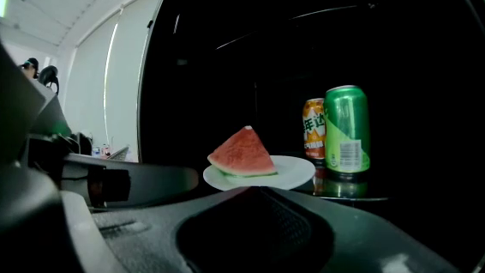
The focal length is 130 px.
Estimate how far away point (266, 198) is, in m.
0.09
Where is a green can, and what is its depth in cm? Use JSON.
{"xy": [346, 106], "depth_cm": 14.2}
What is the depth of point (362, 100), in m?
0.14
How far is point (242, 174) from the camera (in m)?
0.15
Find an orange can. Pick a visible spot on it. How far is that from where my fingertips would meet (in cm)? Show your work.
Where the fingertips would meet: at (250, 181), depth ≈ 10.7 cm
Orange can: at (314, 113), depth ≈ 22.0 cm
Forward = object depth - fingertip depth = 22.0 - 10.7 = 11.3 cm
Right of the fingertips ≈ 10.6 cm
Down from the fingertips ≈ -6.5 cm
Total distance = sqrt(forward^2 + right^2 + down^2) = sqrt(11.3^2 + 10.6^2 + (-6.5)^2) = 16.8 cm
